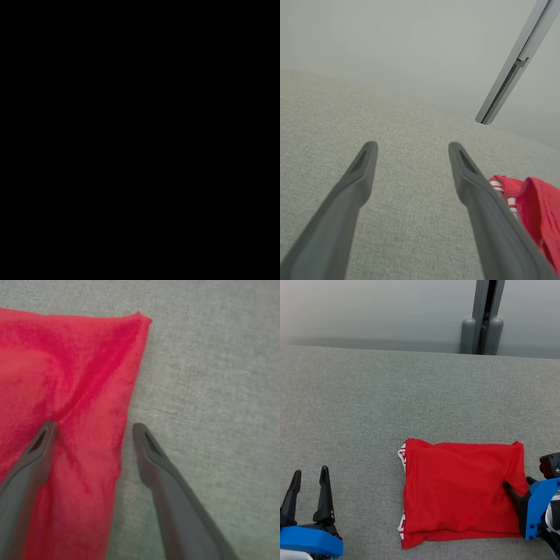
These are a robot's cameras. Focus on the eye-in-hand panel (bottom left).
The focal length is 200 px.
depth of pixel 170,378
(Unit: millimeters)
It's roughly 115 mm from the lens.
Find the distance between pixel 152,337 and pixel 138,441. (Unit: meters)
Looks like 0.067 m.
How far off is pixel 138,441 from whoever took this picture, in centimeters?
9.4 cm from the camera.
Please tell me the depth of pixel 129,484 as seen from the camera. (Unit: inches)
It's 3.8 in away.
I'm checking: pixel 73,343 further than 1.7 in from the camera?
Yes.
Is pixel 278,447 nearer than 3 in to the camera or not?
No.
